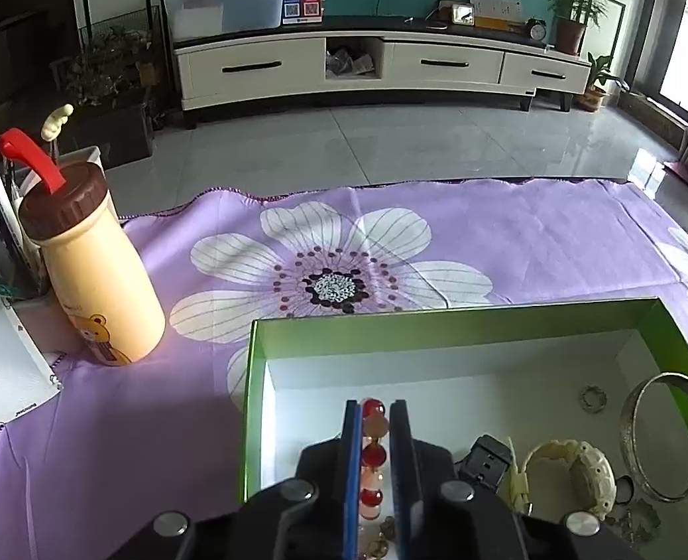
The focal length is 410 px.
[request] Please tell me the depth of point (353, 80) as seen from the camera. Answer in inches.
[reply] I'd estimate 63.3 in.
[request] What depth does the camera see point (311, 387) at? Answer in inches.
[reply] About 10.3 in.
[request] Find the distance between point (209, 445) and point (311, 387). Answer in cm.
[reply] That's roughly 7.7 cm.
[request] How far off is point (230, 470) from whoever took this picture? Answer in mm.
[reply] Estimated at 221 mm.
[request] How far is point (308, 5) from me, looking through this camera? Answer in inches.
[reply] Around 55.8 in.
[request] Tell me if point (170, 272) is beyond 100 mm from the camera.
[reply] yes
